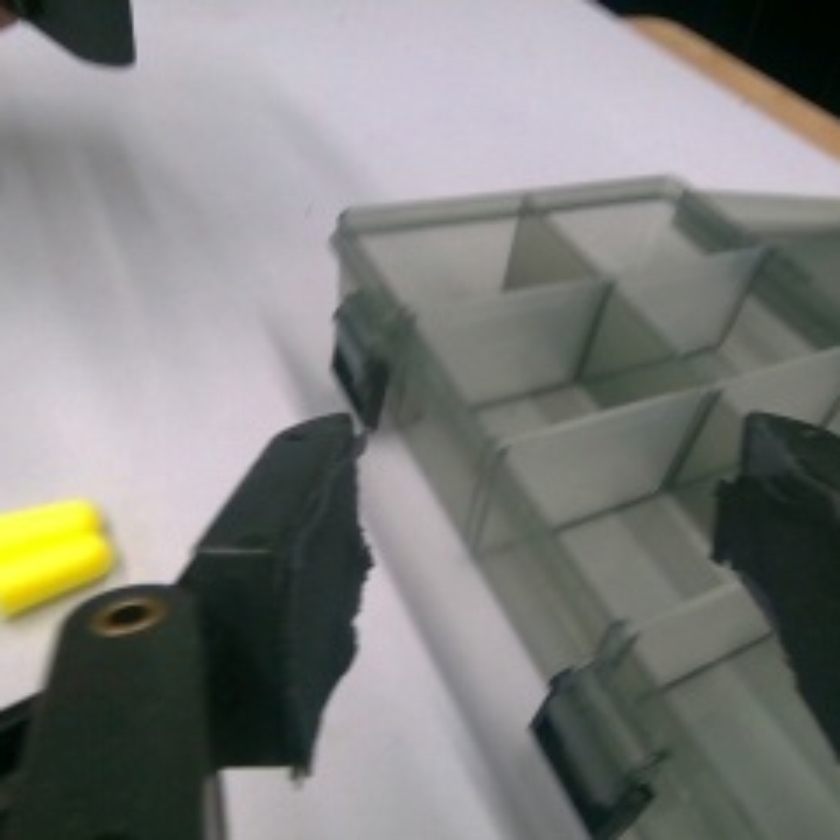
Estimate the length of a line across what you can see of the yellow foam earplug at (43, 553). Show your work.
Actual size ≈ 2.1 cm
Opposite edges: (27, 509), (59, 594)
Apparent size = sqrt((59 - 27)^2 + (594 - 509)^2) = 91 px
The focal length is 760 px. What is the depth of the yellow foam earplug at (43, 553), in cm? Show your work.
Distance from the camera = focal length * actual size / apparent size = 760 * 2.1 / 91 = 17.5 cm
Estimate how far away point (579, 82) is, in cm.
44.4
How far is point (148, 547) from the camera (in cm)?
18.2
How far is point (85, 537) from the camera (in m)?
0.17
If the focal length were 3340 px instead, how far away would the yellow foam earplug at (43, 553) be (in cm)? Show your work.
Distance from the camera = focal length * actual size / apparent size = 3340 * 2.1 / 91 = 77.1 cm
